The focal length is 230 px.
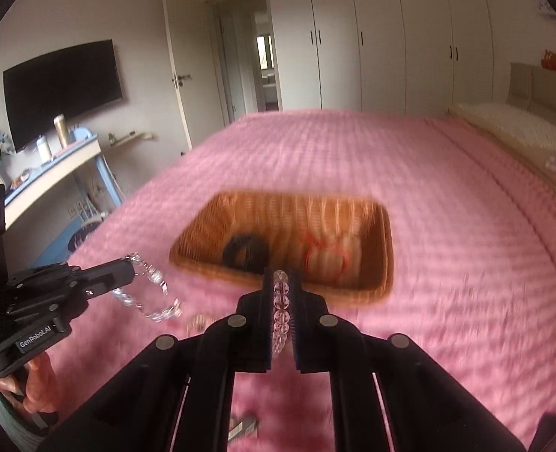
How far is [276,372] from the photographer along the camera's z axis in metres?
0.215

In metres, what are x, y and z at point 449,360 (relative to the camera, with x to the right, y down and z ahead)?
(0.201, 0.161, 0.181)

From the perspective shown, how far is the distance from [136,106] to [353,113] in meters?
1.719

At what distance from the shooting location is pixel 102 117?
1231 mm

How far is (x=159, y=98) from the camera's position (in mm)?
1702

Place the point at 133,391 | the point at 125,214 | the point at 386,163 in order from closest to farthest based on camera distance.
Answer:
the point at 133,391
the point at 125,214
the point at 386,163

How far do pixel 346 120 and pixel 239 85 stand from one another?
3.182m

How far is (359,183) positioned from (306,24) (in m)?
1.784

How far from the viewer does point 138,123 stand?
1.586 m

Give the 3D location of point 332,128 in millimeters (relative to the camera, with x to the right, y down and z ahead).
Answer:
(230, -409, 892)

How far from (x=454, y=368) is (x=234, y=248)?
33.9 centimetres

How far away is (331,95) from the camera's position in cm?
173.7

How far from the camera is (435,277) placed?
0.916ft

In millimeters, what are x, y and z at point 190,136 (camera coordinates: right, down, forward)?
(-915, -925, 2173)

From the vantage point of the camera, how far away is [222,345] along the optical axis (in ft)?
0.222

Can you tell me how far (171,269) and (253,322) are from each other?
32.0 centimetres

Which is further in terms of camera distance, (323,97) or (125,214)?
(323,97)

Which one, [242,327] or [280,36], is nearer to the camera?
[242,327]

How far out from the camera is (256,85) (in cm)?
345.5

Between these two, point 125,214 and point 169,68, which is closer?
point 125,214

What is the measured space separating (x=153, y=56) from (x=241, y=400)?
2.401 m

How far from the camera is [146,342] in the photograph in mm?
245

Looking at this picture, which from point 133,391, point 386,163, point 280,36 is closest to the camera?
point 133,391
